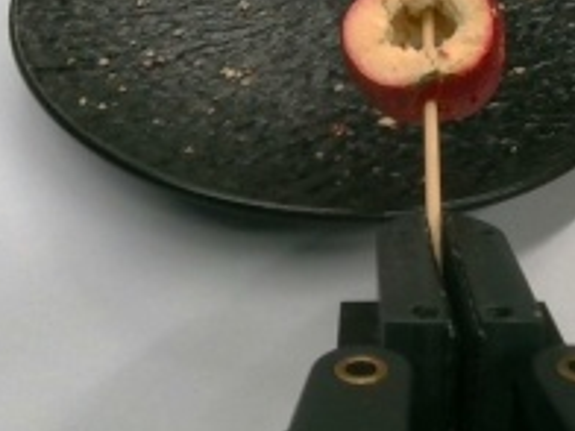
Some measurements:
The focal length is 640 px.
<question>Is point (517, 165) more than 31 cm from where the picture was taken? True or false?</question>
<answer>false</answer>
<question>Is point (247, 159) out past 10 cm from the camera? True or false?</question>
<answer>true</answer>
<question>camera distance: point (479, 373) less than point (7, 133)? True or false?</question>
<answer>true</answer>
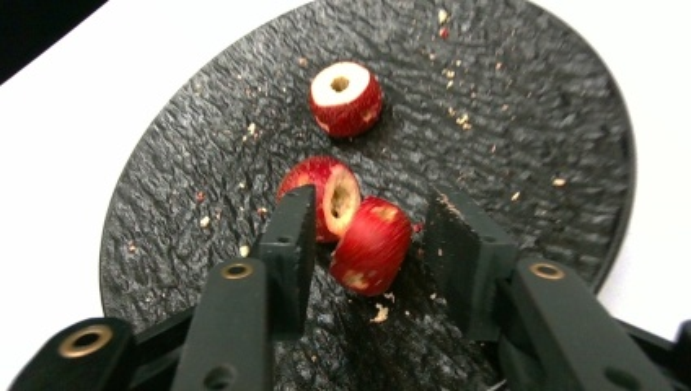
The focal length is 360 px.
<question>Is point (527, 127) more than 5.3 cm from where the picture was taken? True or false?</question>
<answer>true</answer>
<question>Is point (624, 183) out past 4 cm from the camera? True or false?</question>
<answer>true</answer>
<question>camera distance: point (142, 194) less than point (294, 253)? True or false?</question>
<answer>false</answer>
